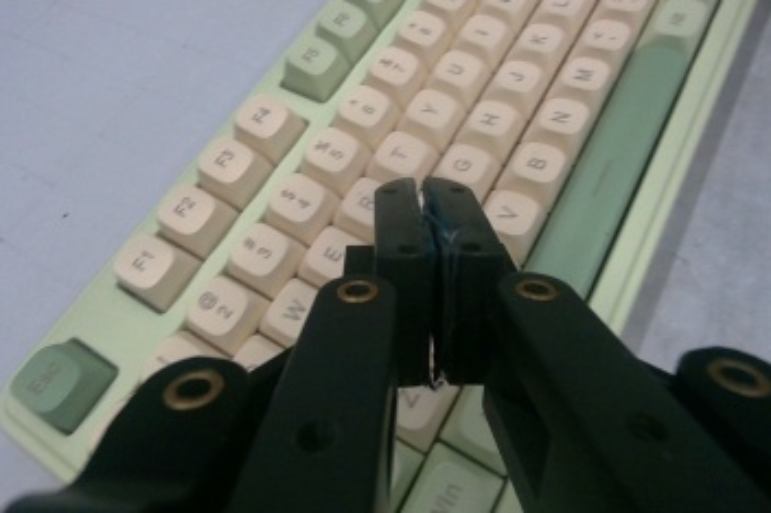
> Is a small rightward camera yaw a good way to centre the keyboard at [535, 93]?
yes
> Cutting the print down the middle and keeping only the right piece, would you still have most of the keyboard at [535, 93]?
yes
